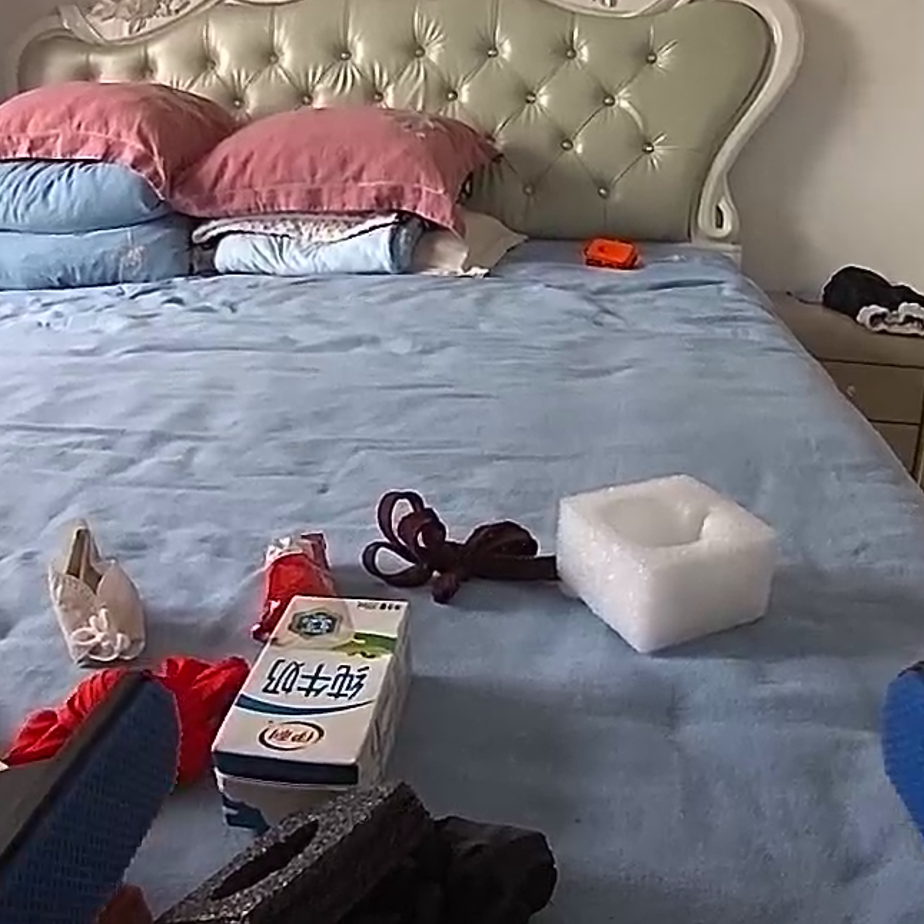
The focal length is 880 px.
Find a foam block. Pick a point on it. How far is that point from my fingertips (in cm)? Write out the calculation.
Where the fingertips would meet: at (532, 673), depth ≈ 12.9 cm
Foam block: at (668, 562), depth ≈ 40.0 cm
Ahead = object depth - fingertip depth = 40.0 - 12.9 = 27.1 cm
Right of the fingertips ≈ 6.5 cm
Down from the fingertips ≈ 2.4 cm
Distance = sqrt(ahead^2 + right^2 + down^2) = sqrt(27.1^2 + 6.5^2 + 2.4^2) = 28.0 cm
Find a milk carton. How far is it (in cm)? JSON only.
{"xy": [311, 723], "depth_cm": 28.2}
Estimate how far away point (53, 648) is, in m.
0.38
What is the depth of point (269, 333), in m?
1.11
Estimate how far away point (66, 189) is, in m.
1.65
